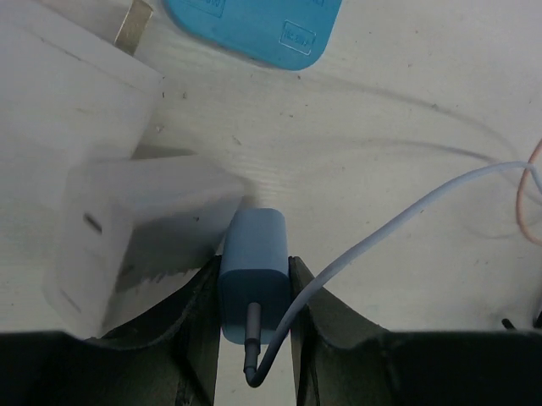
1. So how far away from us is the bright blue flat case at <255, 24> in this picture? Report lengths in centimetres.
11.9
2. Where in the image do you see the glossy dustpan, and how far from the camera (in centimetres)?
no glossy dustpan in this image
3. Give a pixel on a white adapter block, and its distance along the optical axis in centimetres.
<128, 227>, 9.0 cm
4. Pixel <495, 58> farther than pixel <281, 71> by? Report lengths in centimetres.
4.6
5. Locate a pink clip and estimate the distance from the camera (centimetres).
not in view
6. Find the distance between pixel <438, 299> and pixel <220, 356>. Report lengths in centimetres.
23.5
